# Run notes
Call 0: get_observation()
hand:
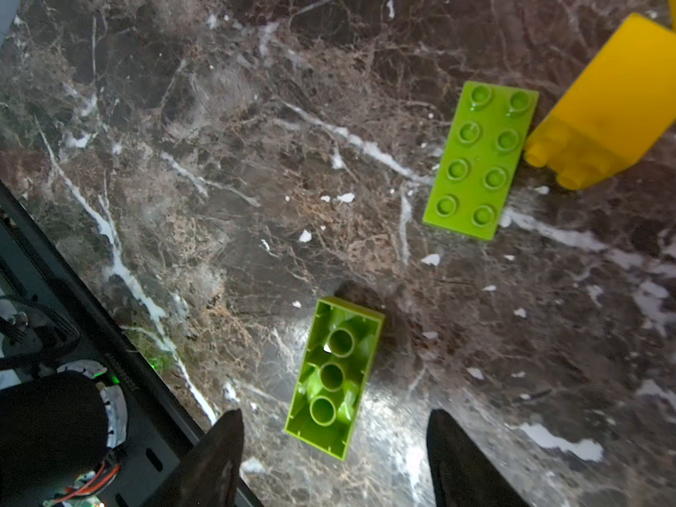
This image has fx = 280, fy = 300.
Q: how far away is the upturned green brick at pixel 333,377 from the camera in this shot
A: 0.136 metres
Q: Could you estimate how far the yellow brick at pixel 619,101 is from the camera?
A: 0.101 metres
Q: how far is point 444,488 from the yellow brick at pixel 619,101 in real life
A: 0.131 metres
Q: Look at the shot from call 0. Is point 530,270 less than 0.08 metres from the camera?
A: no
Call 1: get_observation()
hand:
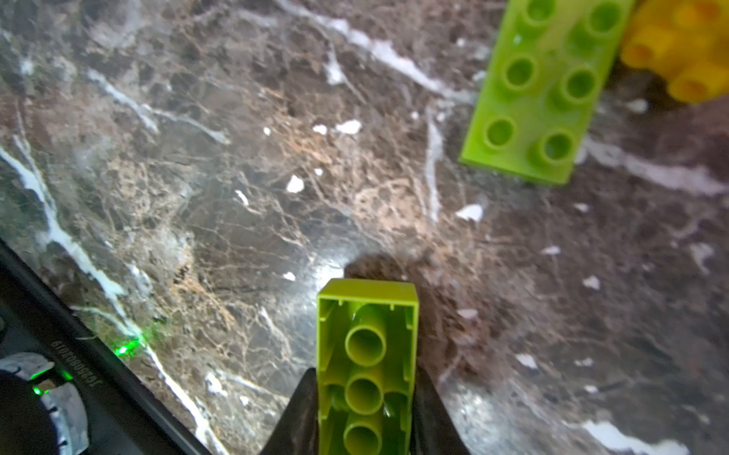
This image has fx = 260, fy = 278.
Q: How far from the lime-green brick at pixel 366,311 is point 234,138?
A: 0.088 metres
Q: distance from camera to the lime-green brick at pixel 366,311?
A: 0.080 metres
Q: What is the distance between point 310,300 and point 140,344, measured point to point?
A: 0.100 metres
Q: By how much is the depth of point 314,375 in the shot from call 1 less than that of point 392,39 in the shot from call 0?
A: 0.070 metres
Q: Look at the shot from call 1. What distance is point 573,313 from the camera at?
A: 0.088 metres
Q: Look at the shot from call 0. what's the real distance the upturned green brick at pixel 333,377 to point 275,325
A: 0.048 metres
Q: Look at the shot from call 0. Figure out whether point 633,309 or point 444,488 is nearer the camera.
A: point 444,488
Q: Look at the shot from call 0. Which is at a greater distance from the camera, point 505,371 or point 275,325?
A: point 275,325
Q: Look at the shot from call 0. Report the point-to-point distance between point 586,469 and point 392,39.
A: 0.212 metres
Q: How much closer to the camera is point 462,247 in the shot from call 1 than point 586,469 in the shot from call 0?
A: 0.029 metres
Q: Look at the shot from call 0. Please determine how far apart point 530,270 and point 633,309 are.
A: 0.041 metres
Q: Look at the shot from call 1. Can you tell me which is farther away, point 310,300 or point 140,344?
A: point 140,344
